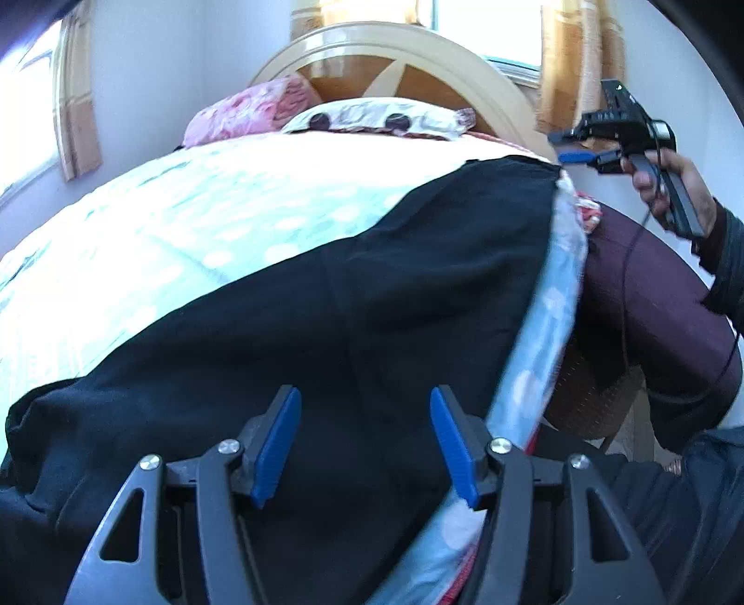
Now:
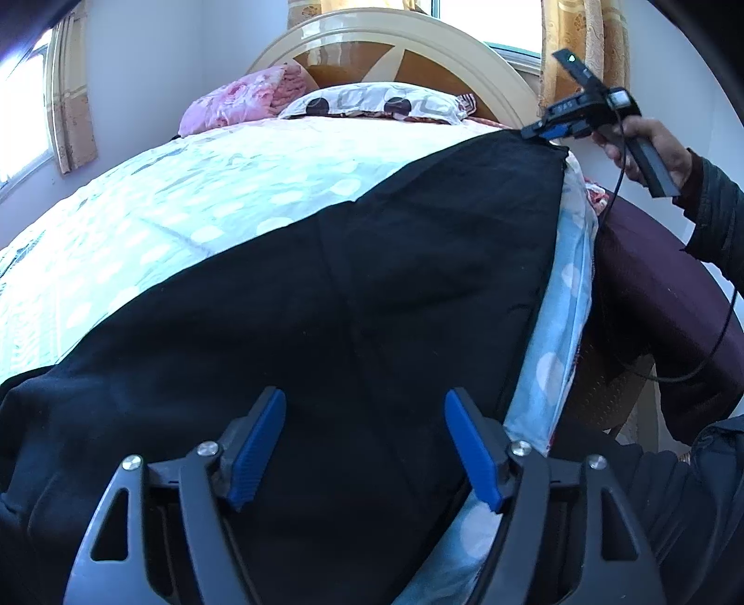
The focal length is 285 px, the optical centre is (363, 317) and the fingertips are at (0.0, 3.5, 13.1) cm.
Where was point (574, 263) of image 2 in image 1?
[557, 286]
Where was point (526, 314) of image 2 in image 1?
[506, 338]
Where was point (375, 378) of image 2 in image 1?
[367, 395]
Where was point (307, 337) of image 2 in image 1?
[311, 360]
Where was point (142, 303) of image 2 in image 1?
[163, 325]
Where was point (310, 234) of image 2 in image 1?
[315, 261]
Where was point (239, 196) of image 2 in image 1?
[246, 219]
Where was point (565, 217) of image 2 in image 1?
[552, 241]
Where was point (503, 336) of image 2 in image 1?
[481, 358]
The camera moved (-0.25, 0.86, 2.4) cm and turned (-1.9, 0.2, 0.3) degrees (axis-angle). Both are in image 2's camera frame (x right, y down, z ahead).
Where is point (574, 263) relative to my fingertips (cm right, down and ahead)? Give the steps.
Match in image 1: (557, 286)
Lens distortion: too large to triangulate
Depth ~ 18.4 cm
Right of the camera ~ 17.4 cm
Down from the camera ~ -4.5 cm
From the fingertips = (right, down, depth) - fingertips = (17.4, -4.5, 18.4) - (0.0, 3.5, 13.1) = (17.4, -8.0, 5.3) cm
Between the fingers? no
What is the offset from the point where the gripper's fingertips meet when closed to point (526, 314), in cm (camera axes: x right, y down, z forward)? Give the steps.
Match in image 1: (506, 338)
Lens distortion: too large to triangulate
Depth ~ 14.6 cm
Right of the camera ~ 9.5 cm
Down from the camera ~ -0.2 cm
From the fingertips = (right, down, depth) - fingertips = (9.5, -0.2, 14.6) - (0.0, 3.5, 13.1) = (9.5, -3.7, 1.5) cm
Between the fingers? no
